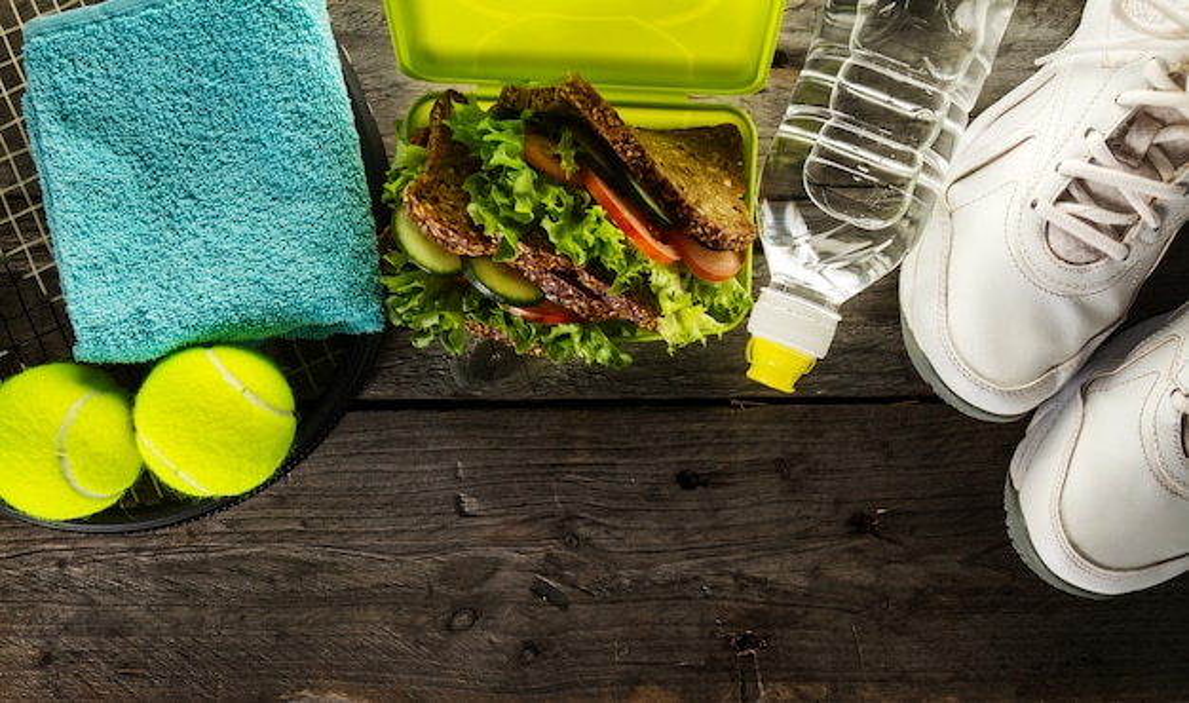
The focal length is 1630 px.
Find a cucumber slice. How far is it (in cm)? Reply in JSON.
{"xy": [500, 282], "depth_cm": 68.2}
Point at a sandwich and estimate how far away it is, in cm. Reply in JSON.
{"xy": [565, 227], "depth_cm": 65.9}
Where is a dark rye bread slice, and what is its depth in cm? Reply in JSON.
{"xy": [661, 160], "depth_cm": 68.9}
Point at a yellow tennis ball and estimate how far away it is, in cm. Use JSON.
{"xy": [215, 420], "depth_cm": 67.6}
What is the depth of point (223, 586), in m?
0.790
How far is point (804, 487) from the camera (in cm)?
80.4
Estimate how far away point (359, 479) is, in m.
0.791
